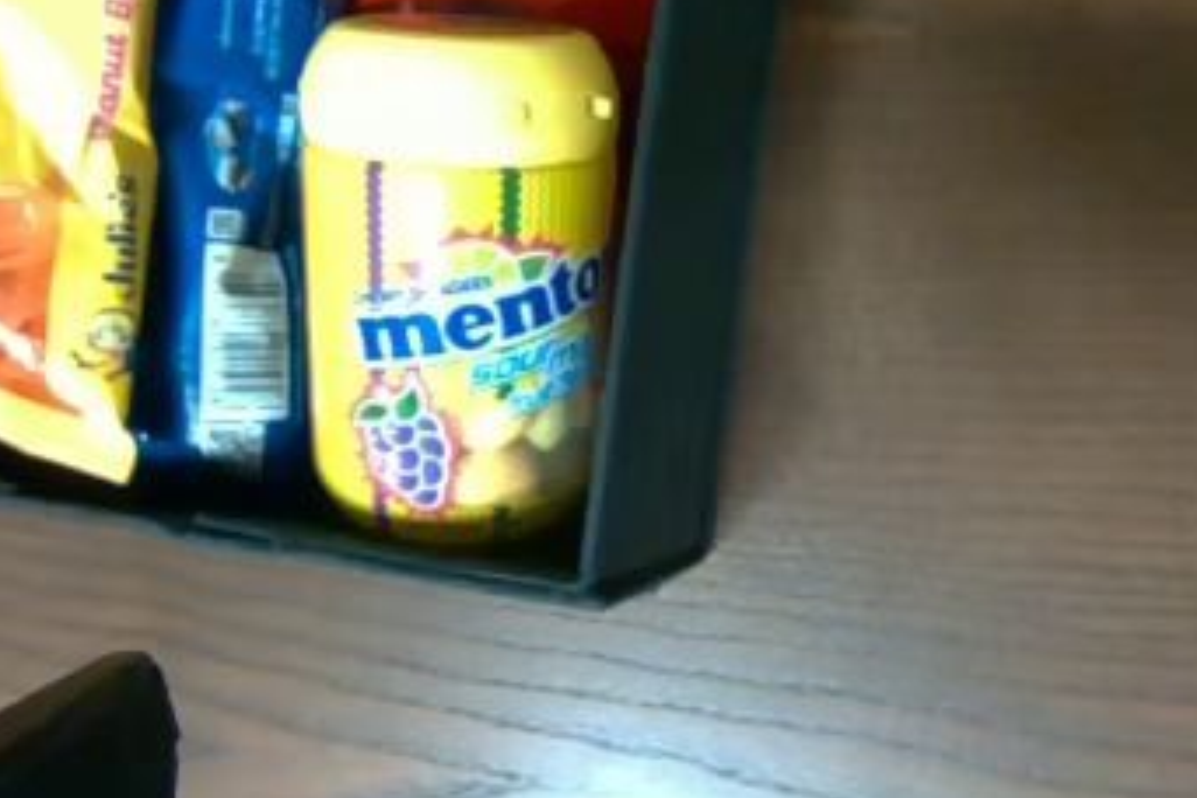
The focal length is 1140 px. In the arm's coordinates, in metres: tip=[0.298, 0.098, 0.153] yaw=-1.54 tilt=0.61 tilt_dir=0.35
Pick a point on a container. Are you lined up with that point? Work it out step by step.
Container: pixel (673, 393)
Where the gripper would land if it went straight down: (866, 589)
Gap right in the image ≈ -0.032 m
Gap up in the image ≈ 0.040 m
Image right, in the arm's axes = (cos(yaw), sin(yaw)) = (cos(-1.54), sin(-1.54)) = (0.031, -1.000)
Image up, in the arm's axes = (-sin(yaw), cos(yaw)) = (1.000, 0.031)
Move = gap right × image right + gap up × image up = -0.032 × (0.031, -1.000) + 0.040 × (1.000, 0.031) = (0.039, 0.033) m
Goal = tip + move = (0.298, 0.098) + (0.039, 0.033) = (0.337, 0.131) m
Distance to move = √(0.039² + 0.033²) = 0.051 m
Lined up (within 0.02 m)? 0.051 ≥ 0.02, so no
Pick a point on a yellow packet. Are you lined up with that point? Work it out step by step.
Yellow packet: pixel (29, 155)
Where the gripper would land if it went straight down: (866, 589)
Gap right in the image ≈ -0.145 m
Gap up in the image ≈ 0.081 m
Image right, in the arm's axes = (cos(yaw), sin(yaw)) = (cos(-1.54), sin(-1.54)) = (0.031, -1.000)
Image up, in the arm's axes = (-sin(yaw), cos(yaw)) = (1.000, 0.031)
Move = gap right × image right + gap up × image up = -0.145 × (0.031, -1.000) + 0.081 × (1.000, 0.031) = (0.077, 0.148) m
Goal = tip + move = (0.298, 0.098) + (0.077, 0.148) = (0.375, 0.246) m
Distance to move = √(0.077² + 0.148²) = 0.167 m
Lined up (within 0.02 m)? 0.167 ≥ 0.02, so no
